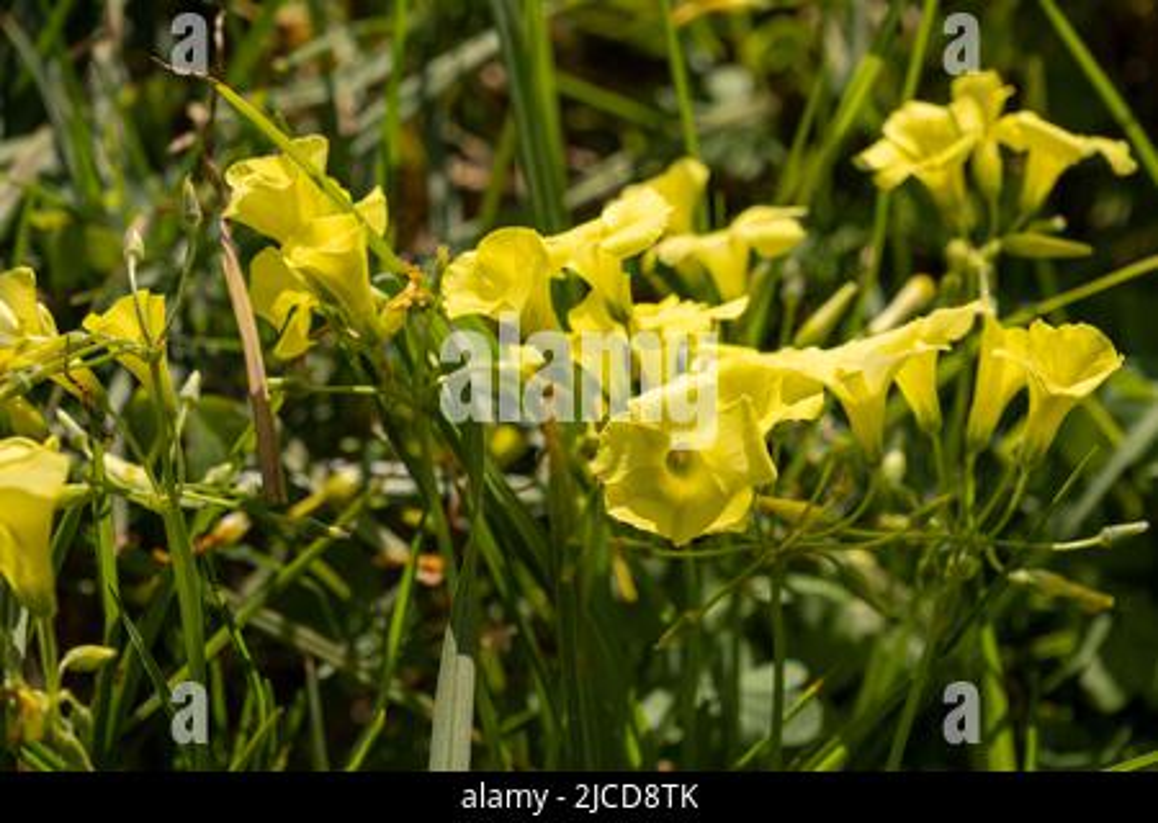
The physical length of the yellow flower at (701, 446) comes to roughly 4.0 cm.
